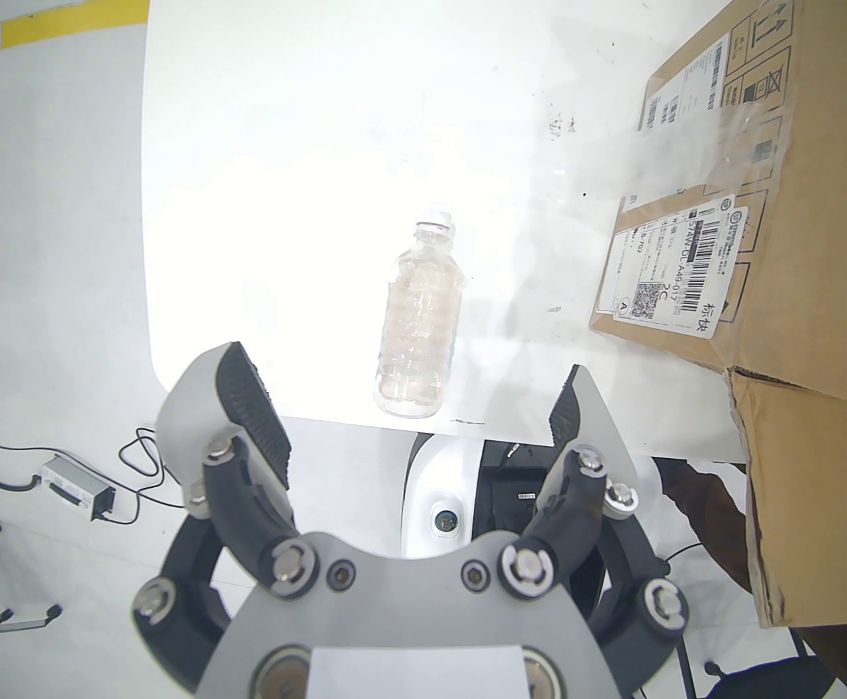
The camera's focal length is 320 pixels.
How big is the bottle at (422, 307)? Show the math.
Actual size: about 19.9 cm
Edge pixels: (404, 416), (438, 212)
Size in the image = sqrt((438 - 404)^2 + (416 - 212)^2) = 207 px
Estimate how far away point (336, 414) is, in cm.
34.8
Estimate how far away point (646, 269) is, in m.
0.236
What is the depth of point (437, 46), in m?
0.269
